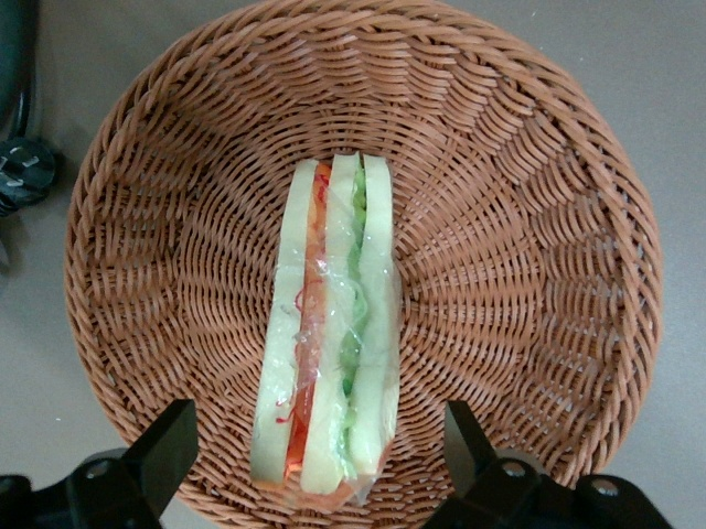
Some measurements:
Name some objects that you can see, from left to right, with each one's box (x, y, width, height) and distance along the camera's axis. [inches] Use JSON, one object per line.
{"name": "brown wicker basket", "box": [65, 0, 596, 527], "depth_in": 8.9}
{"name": "wrapped sandwich", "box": [250, 154, 149, 356], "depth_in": 5.7}

